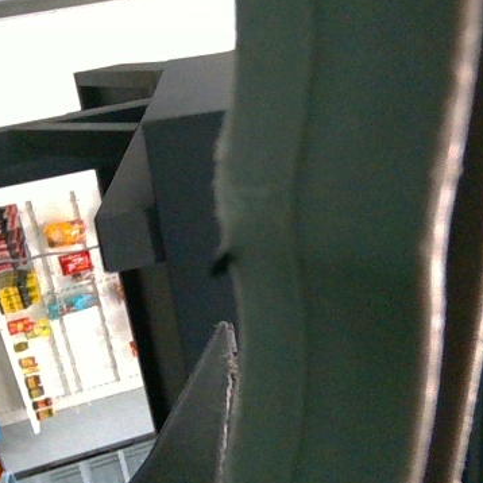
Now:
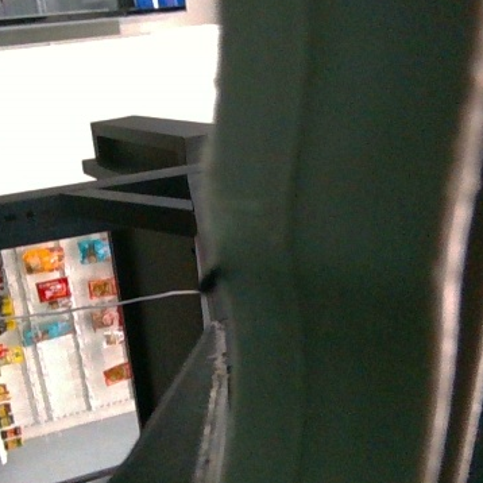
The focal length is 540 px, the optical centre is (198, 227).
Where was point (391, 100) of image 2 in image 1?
on the gripper
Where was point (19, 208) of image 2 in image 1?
out of view
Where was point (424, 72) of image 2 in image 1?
on the gripper
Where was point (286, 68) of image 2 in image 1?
on the gripper
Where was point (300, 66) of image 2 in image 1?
on the gripper
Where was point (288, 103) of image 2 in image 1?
on the gripper
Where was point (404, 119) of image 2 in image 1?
on the gripper
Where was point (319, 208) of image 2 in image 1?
on the gripper
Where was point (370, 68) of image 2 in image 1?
on the gripper
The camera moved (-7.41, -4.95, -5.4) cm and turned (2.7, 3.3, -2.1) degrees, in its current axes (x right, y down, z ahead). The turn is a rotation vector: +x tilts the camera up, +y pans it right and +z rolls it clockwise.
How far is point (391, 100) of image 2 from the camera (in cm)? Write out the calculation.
Same point in image 1: it moves with the camera, so can't triangulate
Depth by eye: about 5.0 cm
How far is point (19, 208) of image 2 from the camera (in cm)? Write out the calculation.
Same point in image 1: out of view, so can't triangulate
Depth by eye: about 64.5 cm
